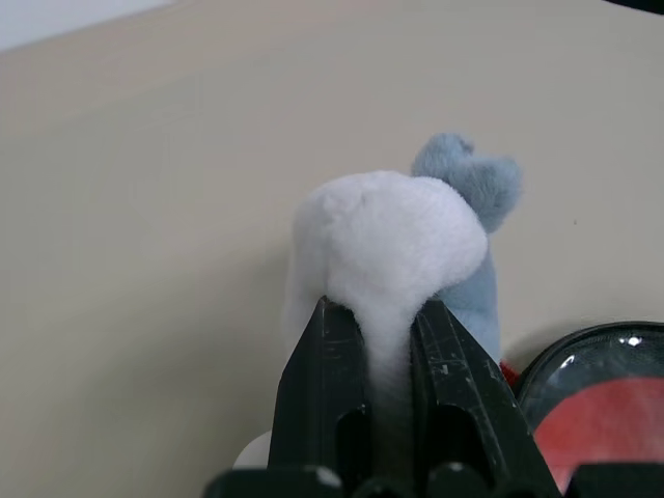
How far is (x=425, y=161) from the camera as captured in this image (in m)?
0.11

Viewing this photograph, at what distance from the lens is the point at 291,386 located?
0.211ft

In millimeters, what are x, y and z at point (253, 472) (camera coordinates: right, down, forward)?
(-9, 27, 49)

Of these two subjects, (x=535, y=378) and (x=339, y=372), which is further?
(x=535, y=378)

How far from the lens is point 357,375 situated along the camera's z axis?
6.4 centimetres

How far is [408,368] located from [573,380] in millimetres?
143

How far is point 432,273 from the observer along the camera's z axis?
78mm

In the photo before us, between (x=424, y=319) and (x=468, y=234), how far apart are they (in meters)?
0.02

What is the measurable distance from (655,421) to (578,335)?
4.2cm

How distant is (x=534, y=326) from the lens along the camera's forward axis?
0.663ft

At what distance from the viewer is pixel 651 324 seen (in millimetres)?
188

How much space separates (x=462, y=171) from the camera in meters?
0.10

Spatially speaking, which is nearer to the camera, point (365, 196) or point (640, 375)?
point (365, 196)

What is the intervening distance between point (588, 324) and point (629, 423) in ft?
0.17

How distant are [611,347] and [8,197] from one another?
353 millimetres

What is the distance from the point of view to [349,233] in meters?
0.08

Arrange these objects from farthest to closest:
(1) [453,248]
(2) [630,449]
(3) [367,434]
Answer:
(2) [630,449], (1) [453,248], (3) [367,434]

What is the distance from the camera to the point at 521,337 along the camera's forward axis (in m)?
0.20

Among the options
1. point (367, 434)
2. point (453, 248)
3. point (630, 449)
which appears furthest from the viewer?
point (630, 449)

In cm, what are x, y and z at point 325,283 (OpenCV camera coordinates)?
(-0.2, 0.7, 8.5)

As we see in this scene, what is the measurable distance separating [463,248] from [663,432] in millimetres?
152

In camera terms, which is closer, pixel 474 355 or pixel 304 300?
pixel 474 355

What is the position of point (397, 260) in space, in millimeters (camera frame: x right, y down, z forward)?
(12, 2, 76)
